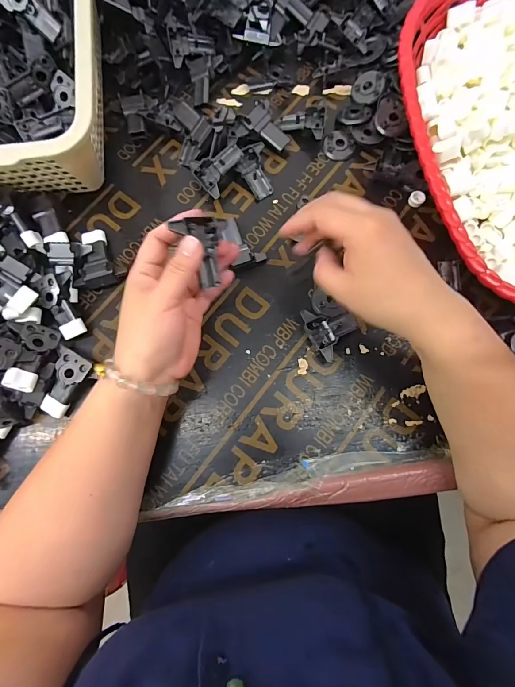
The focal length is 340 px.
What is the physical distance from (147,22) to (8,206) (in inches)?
11.09

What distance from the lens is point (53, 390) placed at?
0.347m

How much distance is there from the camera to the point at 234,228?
388mm

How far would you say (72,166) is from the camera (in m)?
0.356

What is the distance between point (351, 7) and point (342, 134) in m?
0.173

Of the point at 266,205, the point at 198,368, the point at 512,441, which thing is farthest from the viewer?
the point at 266,205

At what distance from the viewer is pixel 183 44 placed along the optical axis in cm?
43.0

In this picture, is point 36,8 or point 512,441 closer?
point 512,441

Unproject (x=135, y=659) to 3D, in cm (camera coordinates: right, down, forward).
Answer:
(-7.6, 19.8, 21.5)

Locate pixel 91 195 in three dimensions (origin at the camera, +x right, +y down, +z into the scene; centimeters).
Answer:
(-19.8, -17.7, 41.0)

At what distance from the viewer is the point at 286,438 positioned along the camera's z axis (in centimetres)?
35.3

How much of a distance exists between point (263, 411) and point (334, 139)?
1.126 feet

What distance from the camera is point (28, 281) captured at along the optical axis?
354 mm

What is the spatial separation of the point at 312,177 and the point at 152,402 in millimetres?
324

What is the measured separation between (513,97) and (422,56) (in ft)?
0.335

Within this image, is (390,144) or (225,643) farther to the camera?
(390,144)

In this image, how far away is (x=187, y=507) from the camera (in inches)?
13.41

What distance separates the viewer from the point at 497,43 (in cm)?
33.9

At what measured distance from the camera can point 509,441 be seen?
261mm

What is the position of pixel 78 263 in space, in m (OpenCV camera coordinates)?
(-0.195, -0.088, 0.374)

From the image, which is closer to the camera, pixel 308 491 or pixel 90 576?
pixel 90 576

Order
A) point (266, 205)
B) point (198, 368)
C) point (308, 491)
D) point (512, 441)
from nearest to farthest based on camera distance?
point (512, 441), point (308, 491), point (198, 368), point (266, 205)

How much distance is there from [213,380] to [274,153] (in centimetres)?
28.7
